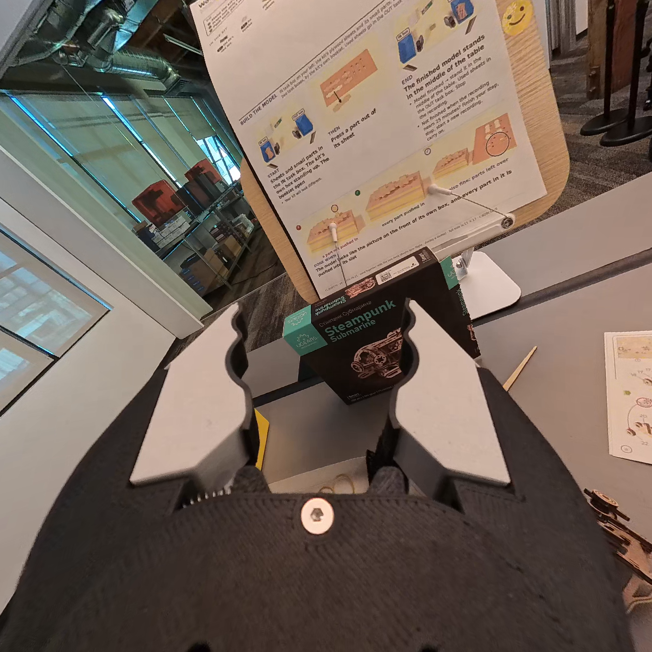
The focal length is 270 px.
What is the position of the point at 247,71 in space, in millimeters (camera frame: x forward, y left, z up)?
(315, 90, 293)

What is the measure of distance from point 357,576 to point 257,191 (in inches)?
15.49

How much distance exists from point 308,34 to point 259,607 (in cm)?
43.2

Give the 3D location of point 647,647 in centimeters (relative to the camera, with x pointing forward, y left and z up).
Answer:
(17.1, -20.2, -20.2)

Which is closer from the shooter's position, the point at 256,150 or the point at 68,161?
the point at 256,150

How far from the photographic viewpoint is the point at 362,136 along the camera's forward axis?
310mm

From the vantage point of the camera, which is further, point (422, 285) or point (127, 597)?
point (422, 285)

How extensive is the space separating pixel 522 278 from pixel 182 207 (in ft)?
13.576

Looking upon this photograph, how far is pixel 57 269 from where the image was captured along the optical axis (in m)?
2.564

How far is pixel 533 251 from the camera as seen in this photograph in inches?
17.30

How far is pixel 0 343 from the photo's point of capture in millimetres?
2056

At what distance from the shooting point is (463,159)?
30.2 cm

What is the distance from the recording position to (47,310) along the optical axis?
2395 millimetres

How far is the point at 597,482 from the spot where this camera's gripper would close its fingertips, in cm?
28.3

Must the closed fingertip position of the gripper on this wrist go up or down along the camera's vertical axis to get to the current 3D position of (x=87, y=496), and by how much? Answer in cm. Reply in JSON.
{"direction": "down", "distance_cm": 5.0}

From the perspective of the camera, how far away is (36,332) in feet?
7.453

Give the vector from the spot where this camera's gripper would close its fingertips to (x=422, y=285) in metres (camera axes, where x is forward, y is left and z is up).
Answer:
(0.131, -0.100, 0.027)

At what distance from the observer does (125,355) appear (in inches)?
108.53

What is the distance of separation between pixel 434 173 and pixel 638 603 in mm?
384

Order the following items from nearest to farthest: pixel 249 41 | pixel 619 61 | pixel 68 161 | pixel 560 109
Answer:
pixel 249 41 < pixel 619 61 < pixel 560 109 < pixel 68 161

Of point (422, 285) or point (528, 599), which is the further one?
point (422, 285)

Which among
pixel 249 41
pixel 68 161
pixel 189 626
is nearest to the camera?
pixel 189 626

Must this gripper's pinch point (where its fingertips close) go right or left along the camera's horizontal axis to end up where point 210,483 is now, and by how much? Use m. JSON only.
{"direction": "left", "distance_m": 0.027}

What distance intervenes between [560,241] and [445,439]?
0.514 metres

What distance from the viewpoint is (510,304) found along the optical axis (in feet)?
1.275

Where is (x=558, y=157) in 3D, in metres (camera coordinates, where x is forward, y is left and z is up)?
(0.289, -0.246, 0.178)

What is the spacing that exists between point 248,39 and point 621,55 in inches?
117.21
